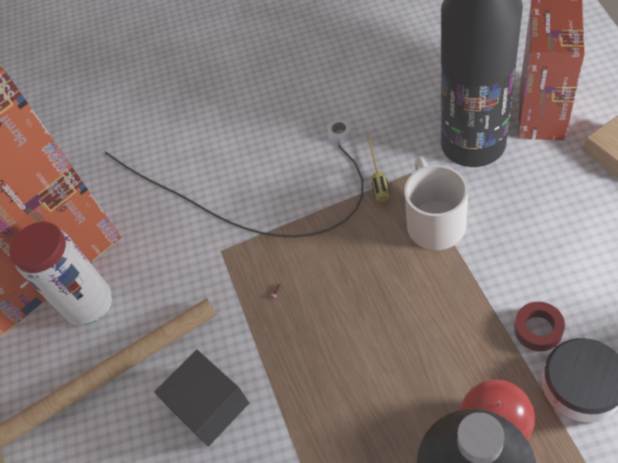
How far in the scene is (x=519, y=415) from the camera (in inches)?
28.71

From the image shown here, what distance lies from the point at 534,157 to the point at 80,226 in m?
0.596

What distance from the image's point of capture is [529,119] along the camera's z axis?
951 millimetres

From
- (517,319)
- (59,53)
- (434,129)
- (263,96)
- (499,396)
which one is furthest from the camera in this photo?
(59,53)

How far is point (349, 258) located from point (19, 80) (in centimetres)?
65.6

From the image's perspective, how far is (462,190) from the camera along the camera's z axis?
0.890 m

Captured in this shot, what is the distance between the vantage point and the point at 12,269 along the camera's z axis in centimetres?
89.2

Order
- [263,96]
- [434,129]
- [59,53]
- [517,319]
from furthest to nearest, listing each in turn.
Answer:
[59,53], [263,96], [434,129], [517,319]

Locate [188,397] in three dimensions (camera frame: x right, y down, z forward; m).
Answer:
(-0.132, 0.182, 0.804)

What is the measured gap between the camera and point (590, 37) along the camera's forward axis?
106.6 centimetres

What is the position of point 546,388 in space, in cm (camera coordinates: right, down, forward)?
(25.4, 16.8, 78.2)

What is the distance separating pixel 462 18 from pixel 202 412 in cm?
50.7

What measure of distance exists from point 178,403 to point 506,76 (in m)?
0.524

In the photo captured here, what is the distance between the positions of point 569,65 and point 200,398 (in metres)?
0.572

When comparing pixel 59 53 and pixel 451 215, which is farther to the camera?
pixel 59 53

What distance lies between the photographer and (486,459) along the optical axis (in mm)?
478

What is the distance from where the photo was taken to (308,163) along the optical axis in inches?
40.16

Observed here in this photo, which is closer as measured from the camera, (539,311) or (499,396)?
(499,396)

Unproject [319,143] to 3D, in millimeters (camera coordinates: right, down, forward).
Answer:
(15, -124, 1036)

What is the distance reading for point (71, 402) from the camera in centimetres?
86.5

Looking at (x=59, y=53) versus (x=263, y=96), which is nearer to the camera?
(x=263, y=96)

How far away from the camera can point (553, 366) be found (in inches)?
30.71

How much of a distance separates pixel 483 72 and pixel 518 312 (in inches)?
10.81
